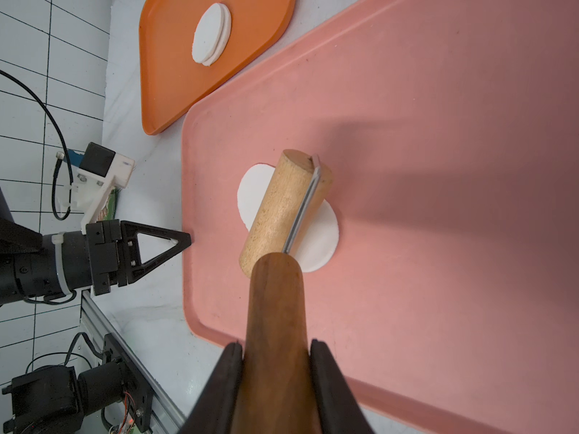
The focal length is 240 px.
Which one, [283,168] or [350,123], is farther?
[350,123]

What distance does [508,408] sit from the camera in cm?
13.9

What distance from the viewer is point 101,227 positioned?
0.757 ft

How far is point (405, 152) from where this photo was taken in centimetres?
17.5

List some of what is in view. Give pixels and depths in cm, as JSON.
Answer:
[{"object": "dough", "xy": [321, 239], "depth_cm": 20.9}]

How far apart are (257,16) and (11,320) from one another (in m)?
0.75

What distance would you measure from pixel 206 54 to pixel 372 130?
24.0 cm

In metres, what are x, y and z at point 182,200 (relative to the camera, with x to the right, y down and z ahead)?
(-0.145, -0.021, 0.323)

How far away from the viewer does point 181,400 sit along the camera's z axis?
32.7 centimetres

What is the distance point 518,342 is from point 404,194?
97 mm

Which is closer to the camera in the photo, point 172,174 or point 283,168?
point 283,168

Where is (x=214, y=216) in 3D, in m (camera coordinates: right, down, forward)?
(-0.094, -0.001, 0.296)

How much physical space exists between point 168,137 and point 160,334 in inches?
11.35

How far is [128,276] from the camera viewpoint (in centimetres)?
24.5

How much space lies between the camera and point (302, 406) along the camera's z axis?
0.06 metres

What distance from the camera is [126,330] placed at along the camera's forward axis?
43.8 cm

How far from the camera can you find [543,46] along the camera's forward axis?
13.8 cm

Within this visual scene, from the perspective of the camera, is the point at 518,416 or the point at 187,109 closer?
the point at 518,416
